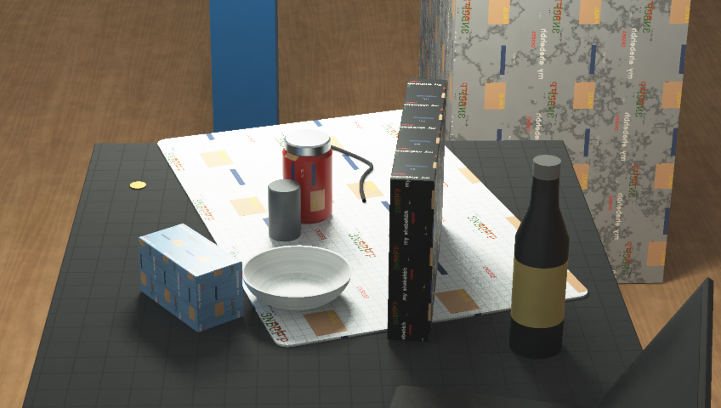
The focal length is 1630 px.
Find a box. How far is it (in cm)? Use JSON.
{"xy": [191, 277], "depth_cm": 185.5}
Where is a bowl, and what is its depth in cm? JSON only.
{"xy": [297, 276], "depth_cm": 198.5}
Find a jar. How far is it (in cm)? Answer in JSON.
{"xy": [310, 172], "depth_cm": 209.4}
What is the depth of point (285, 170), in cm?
211.1
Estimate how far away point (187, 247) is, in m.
1.913
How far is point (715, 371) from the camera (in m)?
3.056
